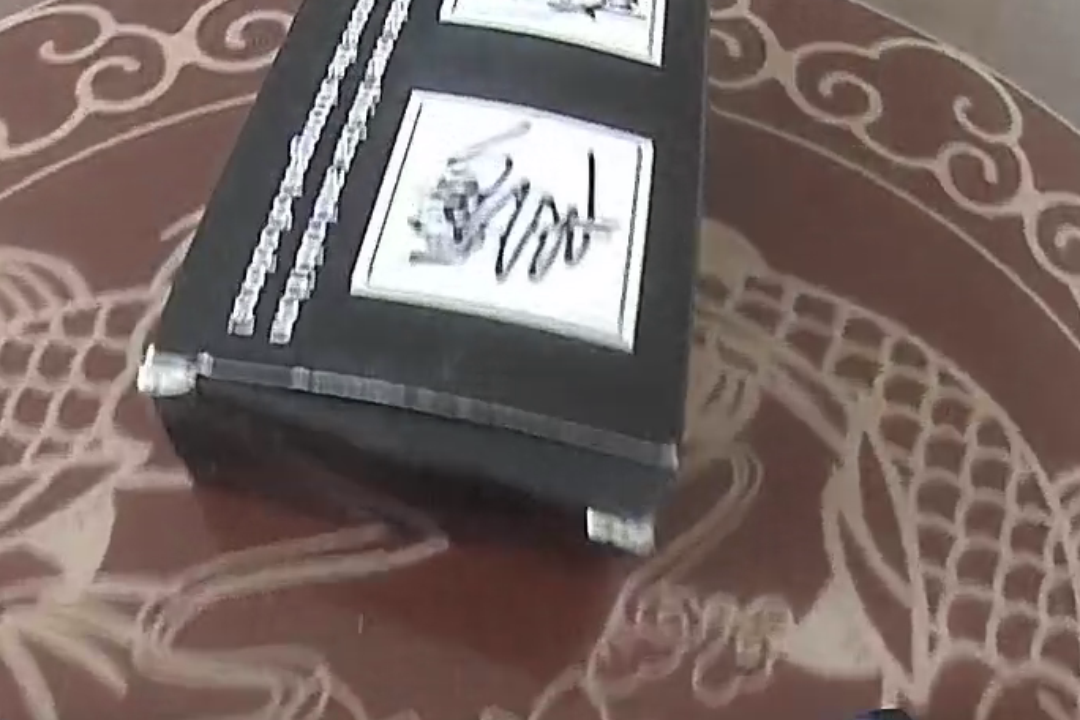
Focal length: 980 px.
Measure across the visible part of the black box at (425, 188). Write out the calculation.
True span ~ 5.6 cm
Edge pixels: (232, 152), (696, 239)
Span in the image = sqrt((696 - 232)**2 + (239 - 152)**2) = 472 px
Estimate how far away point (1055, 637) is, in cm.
11.8
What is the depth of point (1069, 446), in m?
0.131
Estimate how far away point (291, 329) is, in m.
0.100
